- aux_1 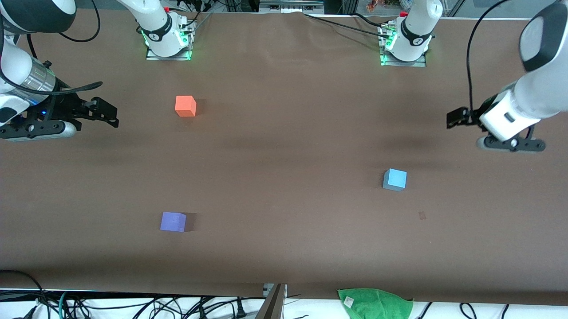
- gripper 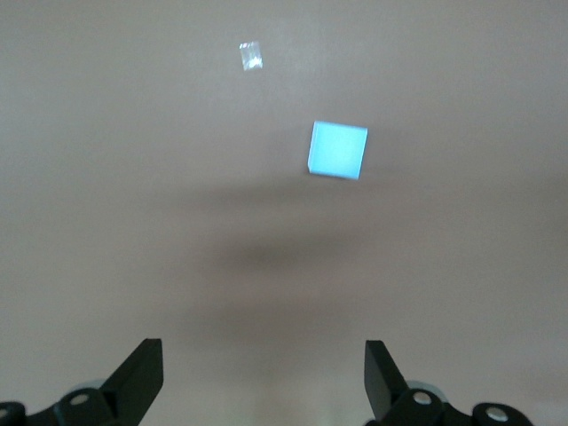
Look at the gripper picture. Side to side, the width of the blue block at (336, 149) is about 2.7 in.
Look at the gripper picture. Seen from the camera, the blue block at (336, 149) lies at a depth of 17.4 in.
